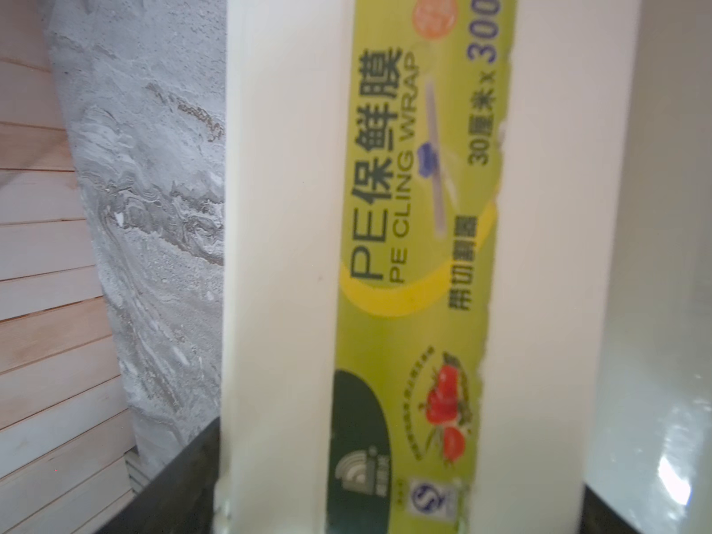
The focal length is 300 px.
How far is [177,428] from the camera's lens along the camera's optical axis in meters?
0.423

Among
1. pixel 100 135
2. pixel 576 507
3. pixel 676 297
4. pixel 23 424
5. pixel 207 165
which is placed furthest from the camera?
pixel 23 424

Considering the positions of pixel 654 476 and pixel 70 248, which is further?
pixel 70 248

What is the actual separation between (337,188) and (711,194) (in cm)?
16.3

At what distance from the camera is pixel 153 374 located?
1.391ft

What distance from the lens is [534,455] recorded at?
0.058 meters

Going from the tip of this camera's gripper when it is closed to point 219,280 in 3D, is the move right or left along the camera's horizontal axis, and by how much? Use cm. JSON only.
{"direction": "left", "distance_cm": 13.9}

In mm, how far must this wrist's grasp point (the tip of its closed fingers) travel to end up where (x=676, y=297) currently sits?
152

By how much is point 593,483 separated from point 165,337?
1.422 ft

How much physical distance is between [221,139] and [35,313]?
0.412 m

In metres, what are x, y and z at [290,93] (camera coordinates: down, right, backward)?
(-0.034, -0.014, -0.063)

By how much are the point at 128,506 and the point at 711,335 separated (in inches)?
8.59

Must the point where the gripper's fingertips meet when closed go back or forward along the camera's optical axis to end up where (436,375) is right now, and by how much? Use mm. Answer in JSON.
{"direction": "back", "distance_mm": 35}

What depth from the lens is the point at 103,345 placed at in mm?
510

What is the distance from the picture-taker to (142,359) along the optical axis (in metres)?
0.433

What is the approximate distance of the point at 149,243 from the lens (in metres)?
0.355

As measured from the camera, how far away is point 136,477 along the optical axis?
1.800 feet

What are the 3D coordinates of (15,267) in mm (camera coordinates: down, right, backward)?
(1, -452, -413)

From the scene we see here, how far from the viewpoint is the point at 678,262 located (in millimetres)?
129

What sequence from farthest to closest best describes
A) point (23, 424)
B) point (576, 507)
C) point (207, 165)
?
point (23, 424)
point (207, 165)
point (576, 507)

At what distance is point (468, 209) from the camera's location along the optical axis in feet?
0.191

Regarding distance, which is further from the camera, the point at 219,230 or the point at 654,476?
the point at 219,230

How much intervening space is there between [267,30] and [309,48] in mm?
10

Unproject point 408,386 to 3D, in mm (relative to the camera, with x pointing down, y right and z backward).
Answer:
(23, 11, -62)

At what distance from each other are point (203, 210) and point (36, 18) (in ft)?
1.163

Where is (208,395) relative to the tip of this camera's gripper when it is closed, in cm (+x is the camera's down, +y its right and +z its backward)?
(9.2, -17.8, -26.7)

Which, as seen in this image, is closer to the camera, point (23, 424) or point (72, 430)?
point (23, 424)
